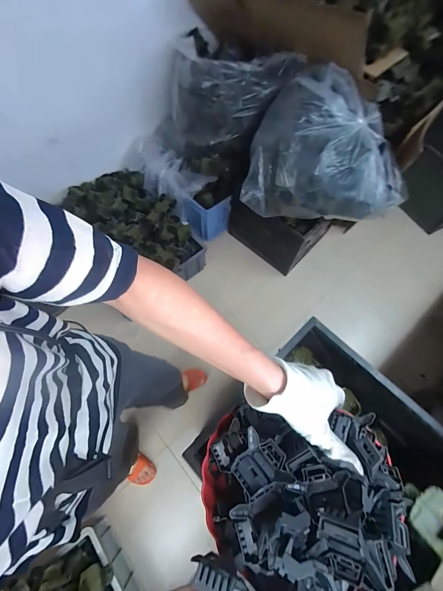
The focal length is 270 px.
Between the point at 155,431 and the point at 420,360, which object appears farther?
the point at 420,360

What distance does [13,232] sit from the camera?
184 mm

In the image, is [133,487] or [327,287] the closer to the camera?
[133,487]

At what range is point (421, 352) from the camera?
4.378 ft

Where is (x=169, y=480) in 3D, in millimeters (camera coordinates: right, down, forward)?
(-204, 720, 1049)

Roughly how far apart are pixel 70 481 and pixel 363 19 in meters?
1.416

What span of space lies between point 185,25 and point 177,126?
359 millimetres

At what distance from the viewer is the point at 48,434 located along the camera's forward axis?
0.894ft

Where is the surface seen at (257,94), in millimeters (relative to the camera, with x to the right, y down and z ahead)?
(153, -847, 1136)

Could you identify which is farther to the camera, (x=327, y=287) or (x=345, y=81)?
(x=327, y=287)

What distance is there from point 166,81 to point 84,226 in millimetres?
1439

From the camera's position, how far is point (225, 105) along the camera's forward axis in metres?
1.150

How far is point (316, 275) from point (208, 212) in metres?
0.912

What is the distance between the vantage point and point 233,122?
1.183 m

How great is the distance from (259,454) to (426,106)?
1.714 metres

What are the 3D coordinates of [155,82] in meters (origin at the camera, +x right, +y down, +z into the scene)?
(-0.327, -1.058, 1.334)

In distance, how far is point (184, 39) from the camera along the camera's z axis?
1066 mm

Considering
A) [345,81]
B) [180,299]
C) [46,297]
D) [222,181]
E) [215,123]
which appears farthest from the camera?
[222,181]

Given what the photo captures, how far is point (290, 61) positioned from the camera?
3.651ft

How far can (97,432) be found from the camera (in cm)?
38.3

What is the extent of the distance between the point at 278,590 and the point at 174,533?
0.848 m

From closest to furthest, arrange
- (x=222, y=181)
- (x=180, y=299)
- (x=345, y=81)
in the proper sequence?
(x=180, y=299) → (x=345, y=81) → (x=222, y=181)

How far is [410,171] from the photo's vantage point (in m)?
1.528
